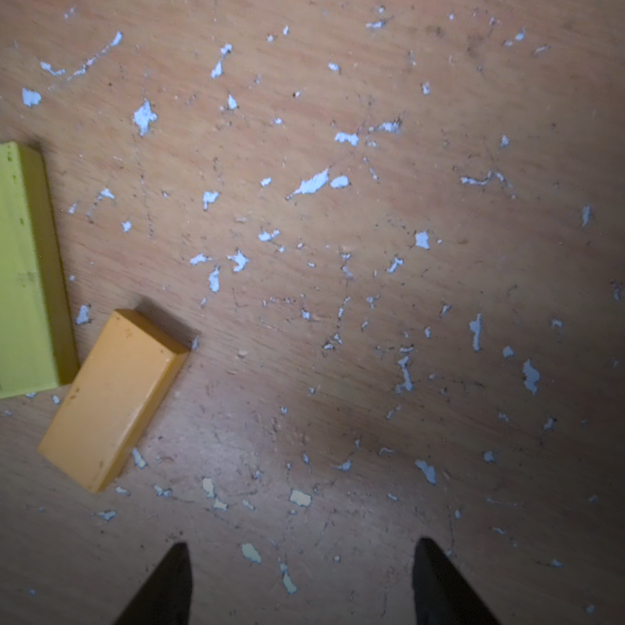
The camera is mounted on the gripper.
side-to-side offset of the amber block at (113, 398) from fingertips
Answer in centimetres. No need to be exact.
7cm to the left
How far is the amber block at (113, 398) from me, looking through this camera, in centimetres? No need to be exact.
approx. 15cm
